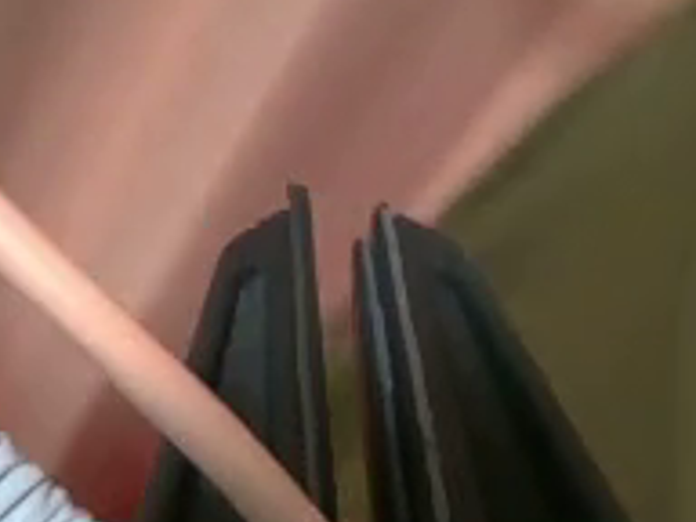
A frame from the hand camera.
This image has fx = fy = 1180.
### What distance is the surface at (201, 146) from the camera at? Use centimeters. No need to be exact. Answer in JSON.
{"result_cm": 62}

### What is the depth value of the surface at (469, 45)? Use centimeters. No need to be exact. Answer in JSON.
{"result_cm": 55}

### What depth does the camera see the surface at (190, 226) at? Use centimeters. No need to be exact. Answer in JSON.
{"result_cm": 65}

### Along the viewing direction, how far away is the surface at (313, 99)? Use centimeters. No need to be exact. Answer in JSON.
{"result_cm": 59}

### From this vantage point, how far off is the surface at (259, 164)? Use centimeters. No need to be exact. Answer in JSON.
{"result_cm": 62}

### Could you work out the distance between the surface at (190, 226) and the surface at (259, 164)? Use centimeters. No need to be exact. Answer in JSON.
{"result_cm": 6}

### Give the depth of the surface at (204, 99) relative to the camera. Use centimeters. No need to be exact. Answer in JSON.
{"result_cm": 61}

